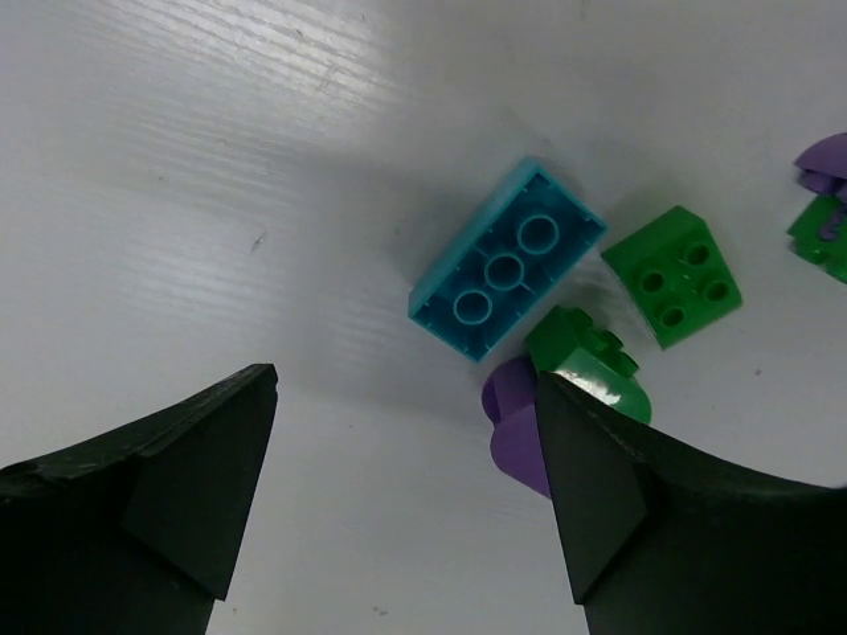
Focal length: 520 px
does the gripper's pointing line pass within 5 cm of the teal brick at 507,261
yes

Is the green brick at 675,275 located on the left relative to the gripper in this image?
no

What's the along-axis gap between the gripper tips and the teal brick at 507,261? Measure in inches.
1.8 in

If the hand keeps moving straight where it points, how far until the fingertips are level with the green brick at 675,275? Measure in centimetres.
4.1 cm

